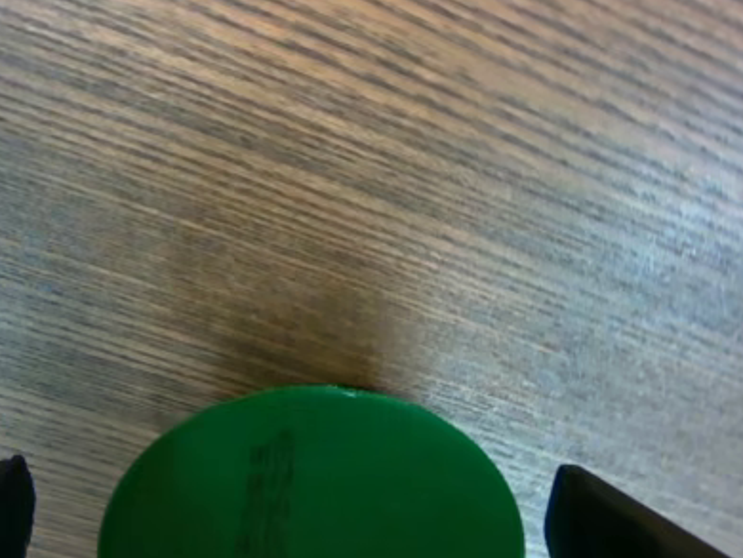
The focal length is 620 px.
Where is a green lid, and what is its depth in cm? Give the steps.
Pixel: (315, 503)
Edges: (113, 498), (513, 498)
Apparent size = 513 − 113 = 400 px
Real size ≈ 6.4 cm
Depth = focal length × real size ÷ apparent size = 620 × 6.4 ÷ 400 = 9.9 cm
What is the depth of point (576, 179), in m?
0.113
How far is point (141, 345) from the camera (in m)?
0.125
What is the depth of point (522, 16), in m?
0.102
